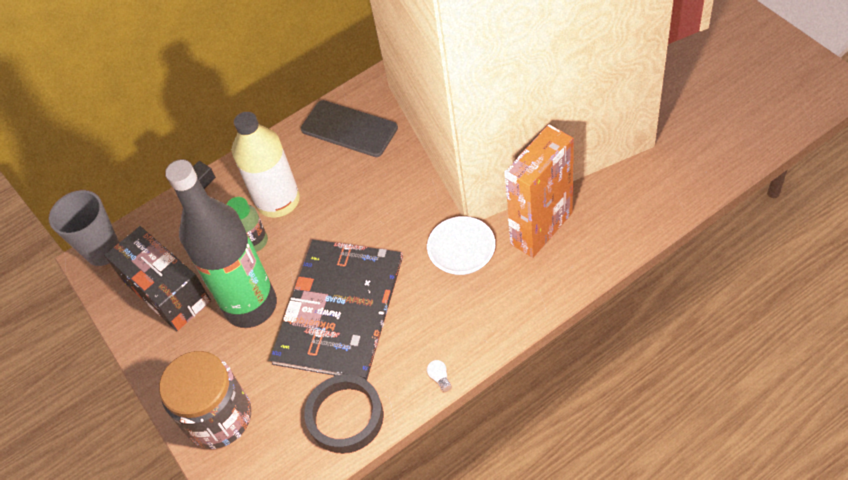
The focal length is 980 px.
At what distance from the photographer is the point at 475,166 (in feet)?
4.17

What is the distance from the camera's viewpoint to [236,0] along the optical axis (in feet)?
5.57

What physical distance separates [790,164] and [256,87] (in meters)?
0.98

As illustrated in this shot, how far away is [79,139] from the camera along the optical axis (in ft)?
5.56

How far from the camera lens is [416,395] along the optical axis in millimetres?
1238

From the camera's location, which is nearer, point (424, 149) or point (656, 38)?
point (656, 38)

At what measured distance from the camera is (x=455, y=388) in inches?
48.70

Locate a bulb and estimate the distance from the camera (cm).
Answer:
[439, 374], 122.8 cm

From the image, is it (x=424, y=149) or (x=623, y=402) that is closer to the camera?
(x=424, y=149)

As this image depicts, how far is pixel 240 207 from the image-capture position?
1326mm

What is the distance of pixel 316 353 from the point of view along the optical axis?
1.27 meters

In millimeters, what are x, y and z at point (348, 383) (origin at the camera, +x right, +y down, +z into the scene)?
(-95, 181, 1237)

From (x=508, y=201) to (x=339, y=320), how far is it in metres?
0.27

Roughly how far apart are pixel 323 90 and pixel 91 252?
0.74 m

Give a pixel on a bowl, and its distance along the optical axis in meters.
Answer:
(461, 245), 1.349 meters

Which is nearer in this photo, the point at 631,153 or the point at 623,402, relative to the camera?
the point at 631,153

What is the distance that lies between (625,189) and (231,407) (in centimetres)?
61.4

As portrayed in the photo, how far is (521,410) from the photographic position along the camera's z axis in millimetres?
2066

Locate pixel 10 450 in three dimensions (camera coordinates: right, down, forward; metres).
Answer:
(-0.910, 0.463, 2.154)
